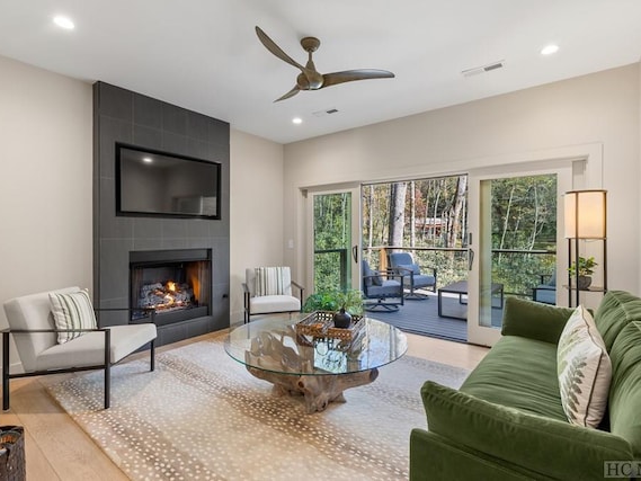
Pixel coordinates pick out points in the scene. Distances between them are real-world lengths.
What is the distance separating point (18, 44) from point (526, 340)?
4.45m

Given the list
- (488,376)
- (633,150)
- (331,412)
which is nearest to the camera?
(488,376)

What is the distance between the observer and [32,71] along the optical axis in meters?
3.07

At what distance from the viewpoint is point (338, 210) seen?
5.17 metres

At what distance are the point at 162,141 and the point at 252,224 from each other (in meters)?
1.70

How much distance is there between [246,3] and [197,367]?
9.63ft

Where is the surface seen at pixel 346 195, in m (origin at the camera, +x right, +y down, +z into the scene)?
(0.37, -0.66, 5.06)

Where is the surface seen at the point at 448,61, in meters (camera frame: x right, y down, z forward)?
(1.10, -1.54, 2.99)

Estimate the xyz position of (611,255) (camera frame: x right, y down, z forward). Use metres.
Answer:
(2.59, 0.13, 3.12)

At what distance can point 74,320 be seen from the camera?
270 centimetres

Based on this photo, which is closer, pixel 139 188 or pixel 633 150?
pixel 633 150

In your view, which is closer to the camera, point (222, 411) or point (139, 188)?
point (222, 411)

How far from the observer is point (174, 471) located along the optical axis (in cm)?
181

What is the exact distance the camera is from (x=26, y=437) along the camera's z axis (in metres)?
2.11

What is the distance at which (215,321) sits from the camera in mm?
4492

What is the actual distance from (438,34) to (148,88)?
281 centimetres

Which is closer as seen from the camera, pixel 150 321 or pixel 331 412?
pixel 331 412

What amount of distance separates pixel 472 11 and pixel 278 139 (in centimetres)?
344

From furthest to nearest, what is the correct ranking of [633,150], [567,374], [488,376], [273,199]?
[273,199]
[633,150]
[488,376]
[567,374]

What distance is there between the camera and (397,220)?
8.23 m

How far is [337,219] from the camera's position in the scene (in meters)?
5.19

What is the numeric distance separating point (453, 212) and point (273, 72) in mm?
5731

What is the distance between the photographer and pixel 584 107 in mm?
3234
